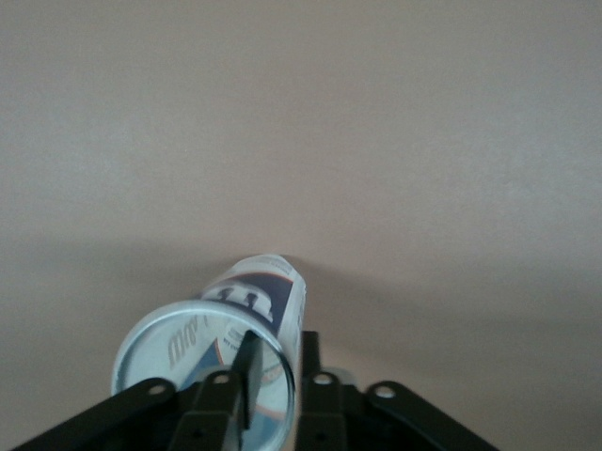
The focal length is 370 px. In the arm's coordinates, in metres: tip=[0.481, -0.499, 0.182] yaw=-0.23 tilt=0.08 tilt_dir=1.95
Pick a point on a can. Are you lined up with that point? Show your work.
Can: pixel (268, 296)
Spot straight below the gripper: (281, 367)
Offset right in the image ≈ -0.010 m
Offset up in the image ≈ 0.025 m
Image right, in the arm's axes = (cos(yaw), sin(yaw)) = (cos(-0.23), sin(-0.23)) = (0.974, -0.228)
Image up, in the arm's axes = (-sin(yaw), cos(yaw)) = (0.228, 0.974)
Move = offset right × image right + offset up × image up = -0.010 × (0.974, -0.228) + 0.025 × (0.228, 0.974) = (-0.004, 0.027) m
New position = tip + move = (0.481, -0.499) + (-0.004, 0.027) = (0.477, -0.472) m
Length of the move = √((-0.004)² + 0.027²) = 0.027 m
Lined up (within 0.02 m)? 0.027 ≥ 0.02, so no
